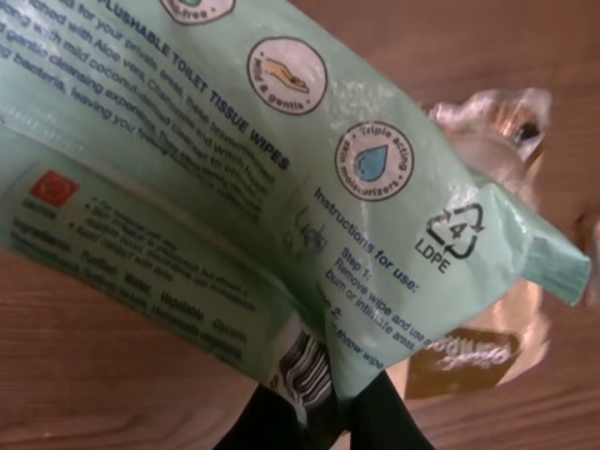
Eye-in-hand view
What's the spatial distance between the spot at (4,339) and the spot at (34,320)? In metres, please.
0.025 m
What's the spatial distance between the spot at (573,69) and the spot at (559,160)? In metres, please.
0.073 m
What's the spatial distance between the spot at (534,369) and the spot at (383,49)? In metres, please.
0.286 m
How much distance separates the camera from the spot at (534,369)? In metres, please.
0.324 m
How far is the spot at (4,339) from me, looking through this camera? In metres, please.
0.305 m
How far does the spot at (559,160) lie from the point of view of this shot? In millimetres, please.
311 mm
